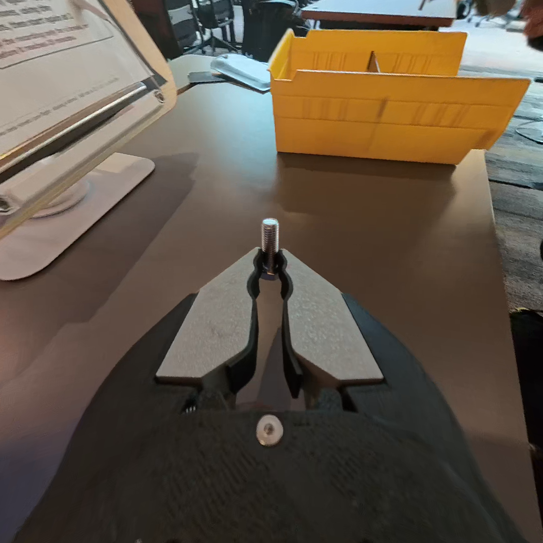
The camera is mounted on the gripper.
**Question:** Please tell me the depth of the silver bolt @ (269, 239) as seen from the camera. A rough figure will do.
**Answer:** 0.13 meters

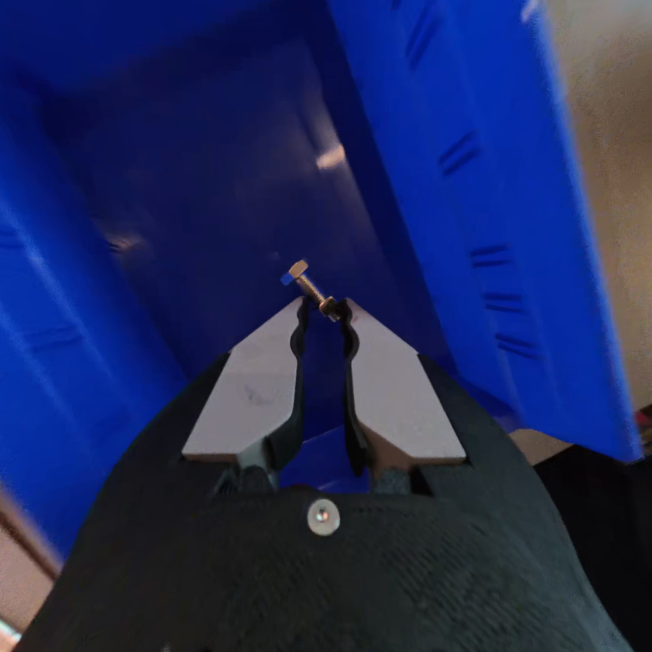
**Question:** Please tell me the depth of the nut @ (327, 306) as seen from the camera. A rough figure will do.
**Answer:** 0.14 meters

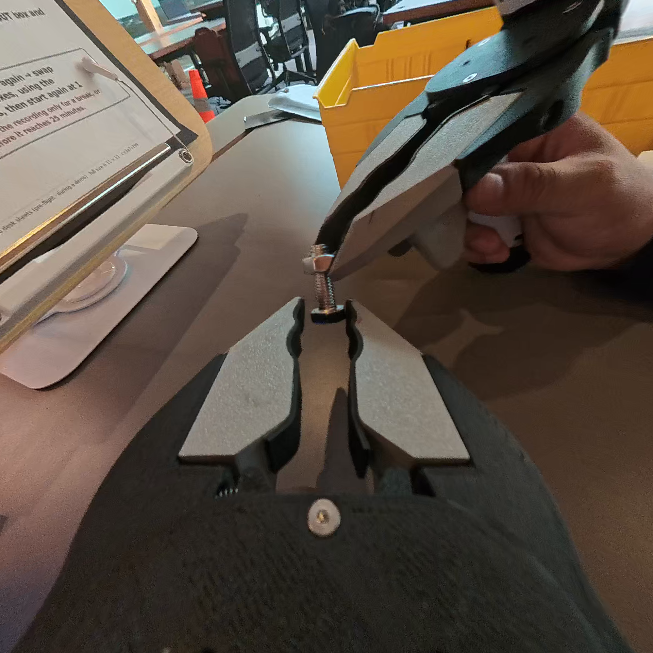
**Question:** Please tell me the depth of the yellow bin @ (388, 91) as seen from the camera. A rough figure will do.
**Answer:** 0.23 meters

